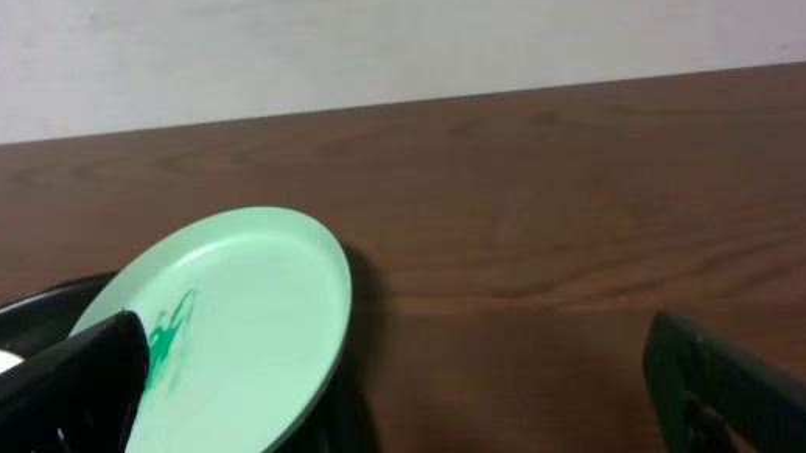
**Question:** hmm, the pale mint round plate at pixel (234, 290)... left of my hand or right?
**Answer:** left

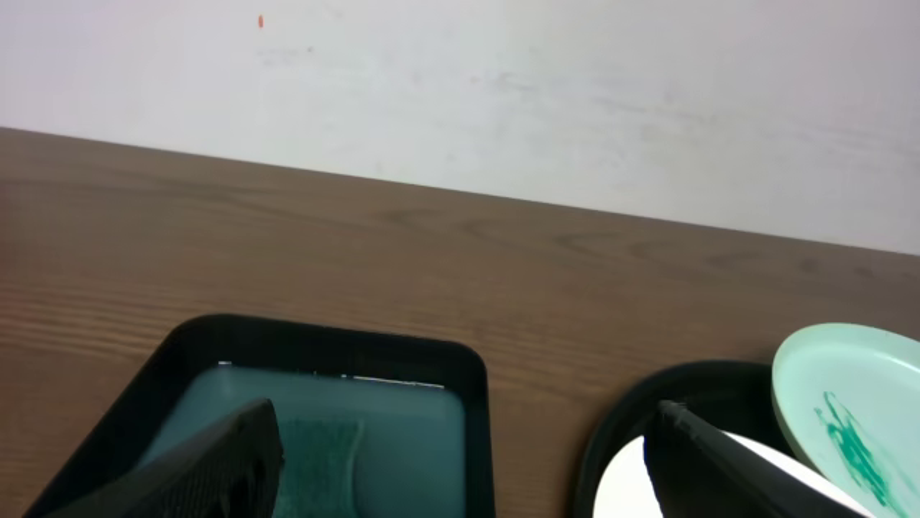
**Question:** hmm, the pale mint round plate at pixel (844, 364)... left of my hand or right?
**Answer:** right

